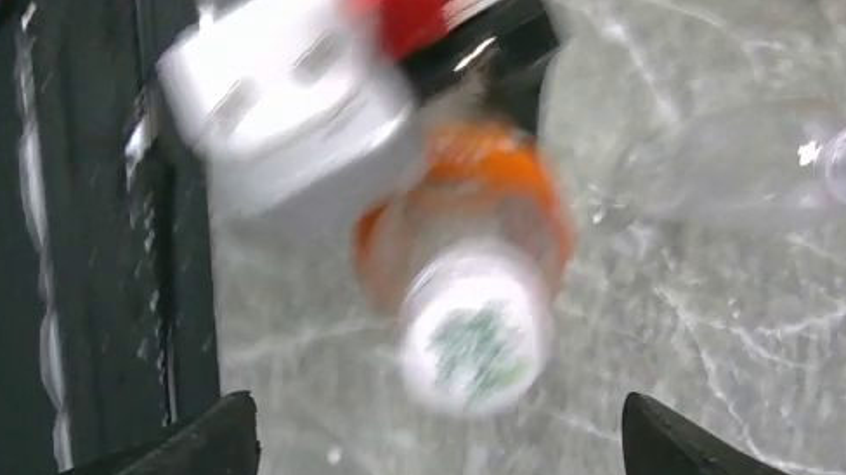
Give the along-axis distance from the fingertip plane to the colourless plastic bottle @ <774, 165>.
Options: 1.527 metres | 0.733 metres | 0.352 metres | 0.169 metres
0.169 metres
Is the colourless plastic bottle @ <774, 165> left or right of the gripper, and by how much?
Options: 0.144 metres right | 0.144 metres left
0.144 metres right
